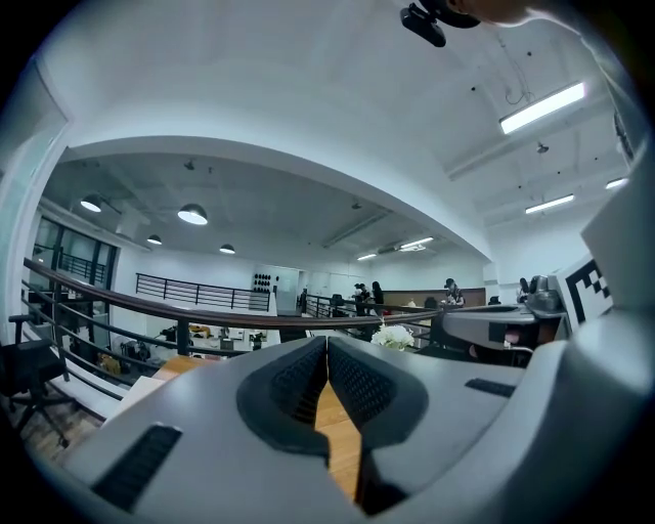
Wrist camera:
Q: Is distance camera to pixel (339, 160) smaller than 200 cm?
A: yep
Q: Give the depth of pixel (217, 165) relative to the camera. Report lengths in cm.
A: 245.3 cm
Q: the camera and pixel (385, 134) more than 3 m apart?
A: nope
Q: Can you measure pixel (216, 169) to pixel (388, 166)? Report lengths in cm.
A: 331.2 cm
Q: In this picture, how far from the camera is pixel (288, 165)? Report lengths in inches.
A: 44.6 in
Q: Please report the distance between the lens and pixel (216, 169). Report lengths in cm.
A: 256.2 cm
